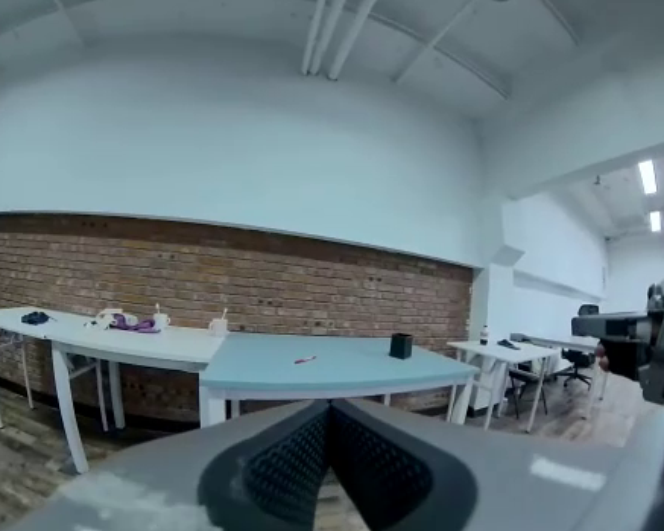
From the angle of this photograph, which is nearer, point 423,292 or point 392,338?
point 392,338

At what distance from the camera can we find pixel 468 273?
2.002 meters

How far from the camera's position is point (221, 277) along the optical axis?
4.408 feet

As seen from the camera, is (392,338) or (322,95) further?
(322,95)

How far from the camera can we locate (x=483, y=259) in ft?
6.217

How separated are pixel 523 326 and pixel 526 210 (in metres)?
1.324

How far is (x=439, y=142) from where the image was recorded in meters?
1.861

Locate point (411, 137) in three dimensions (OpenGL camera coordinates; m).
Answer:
(0.655, 1.060, -1.752)

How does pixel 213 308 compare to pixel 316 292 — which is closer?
pixel 213 308

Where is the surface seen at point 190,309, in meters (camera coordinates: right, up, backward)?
(-0.876, -0.265, -1.263)

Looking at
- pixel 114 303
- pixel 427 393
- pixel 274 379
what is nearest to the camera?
pixel 274 379

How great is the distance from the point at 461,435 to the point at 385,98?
2.245 meters

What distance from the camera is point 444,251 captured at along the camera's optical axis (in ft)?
5.752

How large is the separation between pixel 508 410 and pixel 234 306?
8.878ft

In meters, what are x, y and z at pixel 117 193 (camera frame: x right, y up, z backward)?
(-1.282, 0.463, -1.052)

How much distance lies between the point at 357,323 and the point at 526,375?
1704mm

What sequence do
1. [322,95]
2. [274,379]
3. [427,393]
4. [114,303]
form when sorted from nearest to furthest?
[274,379] → [114,303] → [322,95] → [427,393]

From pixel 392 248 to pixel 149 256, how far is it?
1615 mm

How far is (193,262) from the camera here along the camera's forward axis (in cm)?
129.7

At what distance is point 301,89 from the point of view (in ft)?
4.861

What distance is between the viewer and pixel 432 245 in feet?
5.635

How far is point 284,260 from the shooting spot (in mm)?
1481

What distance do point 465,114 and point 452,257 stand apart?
1.615 meters
